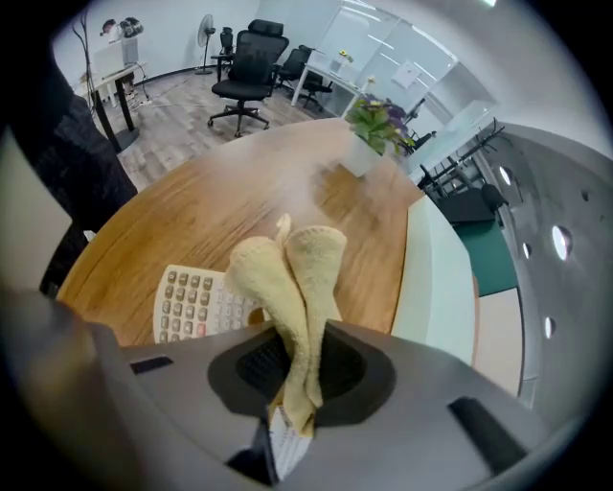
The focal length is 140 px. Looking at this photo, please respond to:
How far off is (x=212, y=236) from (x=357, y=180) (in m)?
0.303

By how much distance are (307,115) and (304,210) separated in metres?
2.594

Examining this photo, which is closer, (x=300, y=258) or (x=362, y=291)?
(x=300, y=258)

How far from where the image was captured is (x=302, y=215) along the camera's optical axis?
211mm

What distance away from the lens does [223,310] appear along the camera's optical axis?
0.439 feet

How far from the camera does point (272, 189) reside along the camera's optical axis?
0.208 m

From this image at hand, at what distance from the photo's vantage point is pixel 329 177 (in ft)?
0.878

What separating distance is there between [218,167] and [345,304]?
27.5cm

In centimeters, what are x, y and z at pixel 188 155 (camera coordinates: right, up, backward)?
(-104.5, 77.3, -94.0)

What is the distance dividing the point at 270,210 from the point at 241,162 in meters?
0.103

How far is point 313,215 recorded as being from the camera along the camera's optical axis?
219mm

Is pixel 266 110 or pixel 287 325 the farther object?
pixel 266 110

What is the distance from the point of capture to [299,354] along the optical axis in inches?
3.29

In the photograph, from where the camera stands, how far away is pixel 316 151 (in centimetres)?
28.6

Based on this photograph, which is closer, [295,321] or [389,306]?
[295,321]

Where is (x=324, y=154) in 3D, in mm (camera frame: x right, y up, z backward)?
(38, 199, -293)

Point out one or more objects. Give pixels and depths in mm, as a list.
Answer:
- white calculator (196, 302): 124 mm
- folded yellow cloth (299, 273): 99 mm
- wooden table (192, 215): 153 mm

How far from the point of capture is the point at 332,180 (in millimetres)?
268
